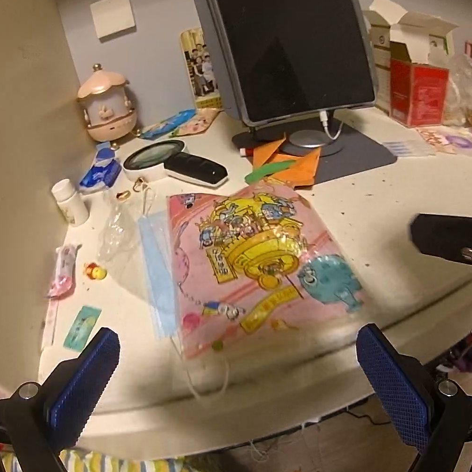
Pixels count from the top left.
Q1. Which way would a fan aimed from the teal card at (78, 335) at the pink printed wrapper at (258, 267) push the air, left or right as seen by the camera?
A1. right

Q2. If you cut out the teal card at (78, 335) and the pink printed wrapper and pasted them in a row reversing their left-to-right order, which would be leftmost, the teal card at (78, 335) or the pink printed wrapper?
A2. the pink printed wrapper

